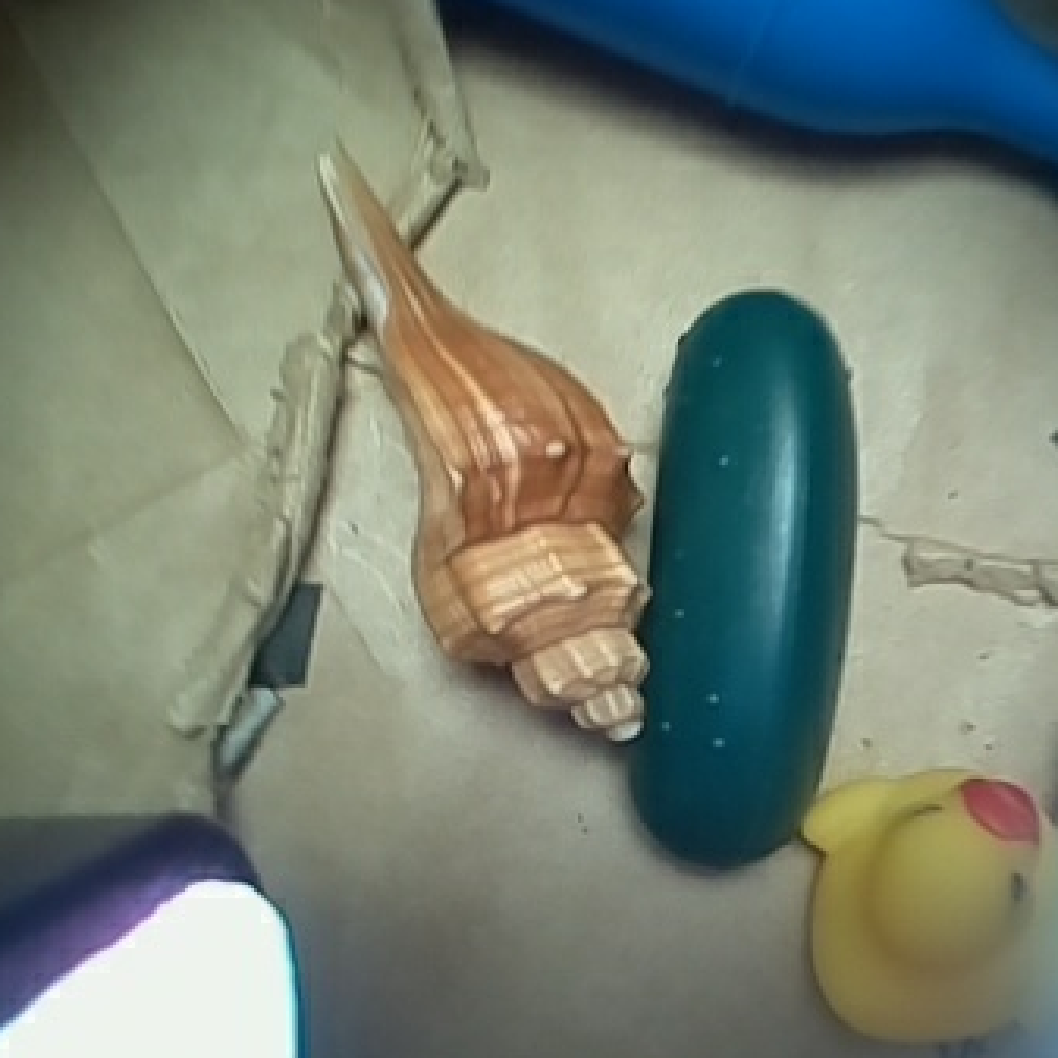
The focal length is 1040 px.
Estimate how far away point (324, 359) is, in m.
0.141
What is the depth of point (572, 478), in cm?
12.2
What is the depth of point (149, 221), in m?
0.146
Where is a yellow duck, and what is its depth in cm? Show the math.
Pixel: (943, 890)
Edges: (929, 774), (951, 1040)
Apparent size = √((951 − 929)² + (1040 − 774)²) = 267 px
Physical size ≈ 3.3 cm
Depth = focal length × physical size / apparent size = 1040 × 3.3 / 267 = 12.9 cm
